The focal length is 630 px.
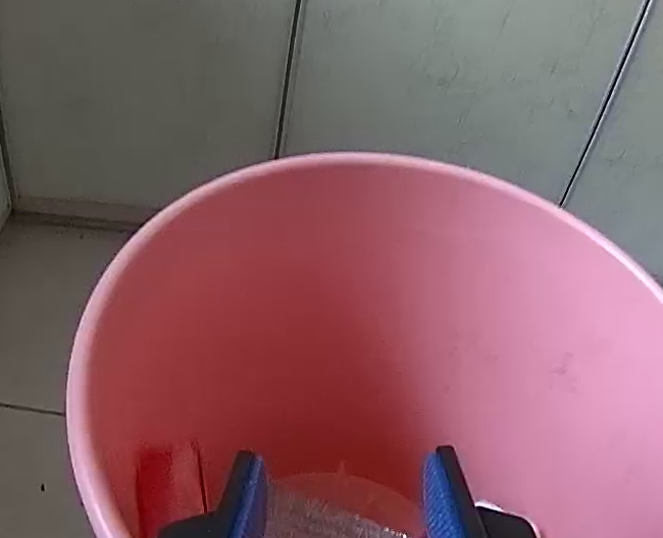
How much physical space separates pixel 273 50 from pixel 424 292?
492 millimetres

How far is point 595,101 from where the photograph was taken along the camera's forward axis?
73.0cm

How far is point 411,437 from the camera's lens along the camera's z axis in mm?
350

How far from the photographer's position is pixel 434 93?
0.73m

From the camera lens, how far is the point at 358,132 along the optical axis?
77.5 cm

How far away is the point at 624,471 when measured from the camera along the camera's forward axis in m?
0.23

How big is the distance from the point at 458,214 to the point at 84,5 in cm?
57.6

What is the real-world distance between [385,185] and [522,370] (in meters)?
0.11

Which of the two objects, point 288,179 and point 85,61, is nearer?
point 288,179

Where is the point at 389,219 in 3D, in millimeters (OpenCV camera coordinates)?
(25, -22, 276)

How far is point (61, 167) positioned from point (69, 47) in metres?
0.18

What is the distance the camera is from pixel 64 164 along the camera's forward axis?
0.80m

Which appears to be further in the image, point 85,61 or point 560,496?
point 85,61

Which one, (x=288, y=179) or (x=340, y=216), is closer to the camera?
(x=288, y=179)

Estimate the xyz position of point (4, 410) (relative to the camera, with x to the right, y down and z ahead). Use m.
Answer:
(-0.384, 0.159, 0.654)

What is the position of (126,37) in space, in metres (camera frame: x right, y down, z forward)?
(-0.239, -0.273, 0.675)

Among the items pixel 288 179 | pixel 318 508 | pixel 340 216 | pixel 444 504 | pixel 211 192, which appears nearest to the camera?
pixel 444 504

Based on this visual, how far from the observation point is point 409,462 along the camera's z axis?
35.8 centimetres

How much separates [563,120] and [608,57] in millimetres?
105

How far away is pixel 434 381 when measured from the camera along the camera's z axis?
32.5 cm

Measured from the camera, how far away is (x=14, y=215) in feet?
2.81

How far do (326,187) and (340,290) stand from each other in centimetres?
5.4

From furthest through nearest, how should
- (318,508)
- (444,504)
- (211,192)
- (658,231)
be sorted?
(658,231) → (318,508) → (211,192) → (444,504)
